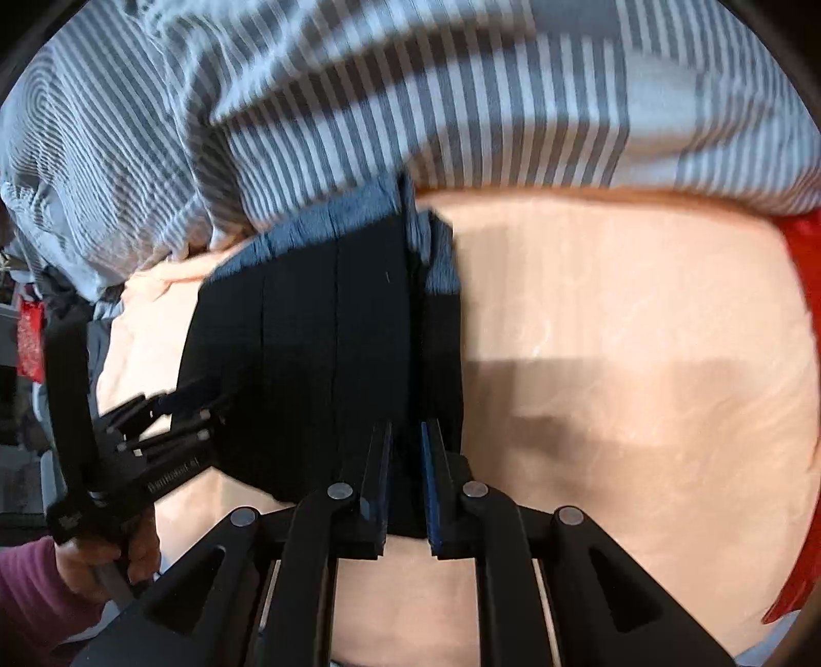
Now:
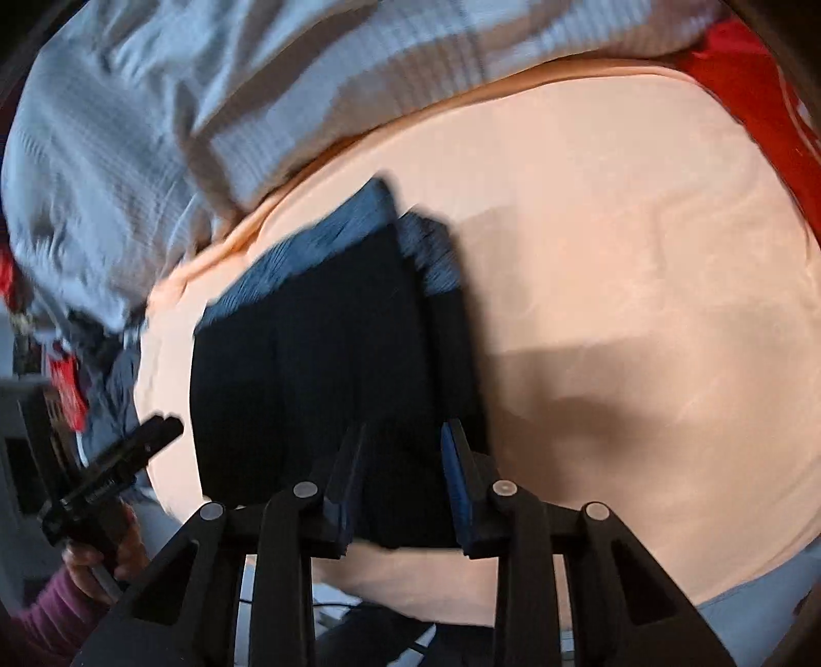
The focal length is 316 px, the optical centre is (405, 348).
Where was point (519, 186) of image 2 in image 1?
[613, 358]
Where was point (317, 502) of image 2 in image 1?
on the gripper
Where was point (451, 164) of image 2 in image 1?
[543, 291]
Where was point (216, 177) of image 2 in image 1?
[228, 182]
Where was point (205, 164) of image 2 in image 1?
[218, 165]
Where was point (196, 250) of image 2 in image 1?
[188, 254]
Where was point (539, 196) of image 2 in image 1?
[629, 379]
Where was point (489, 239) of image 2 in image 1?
[566, 418]
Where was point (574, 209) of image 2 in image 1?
[656, 407]
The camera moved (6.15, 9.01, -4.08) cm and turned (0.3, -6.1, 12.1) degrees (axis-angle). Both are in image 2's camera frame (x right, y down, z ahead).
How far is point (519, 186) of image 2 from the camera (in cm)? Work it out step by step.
Match in image 1: (613, 358)
Lens distortion: too large to triangulate
Depth ≈ 18.6 cm
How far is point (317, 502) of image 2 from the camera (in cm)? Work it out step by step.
Match in image 1: it moves with the camera, so can't triangulate
Depth ≈ 7.0 cm
